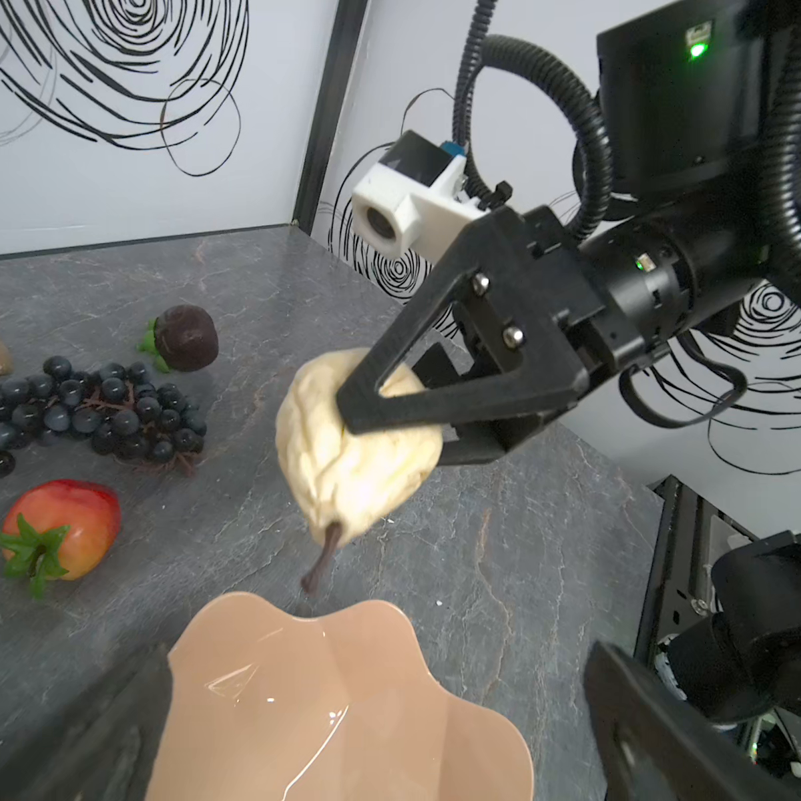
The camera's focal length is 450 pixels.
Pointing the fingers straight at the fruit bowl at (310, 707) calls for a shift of 1.5 in to the left and 7.0 in down.
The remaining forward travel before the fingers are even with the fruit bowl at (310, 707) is 3.9 in.
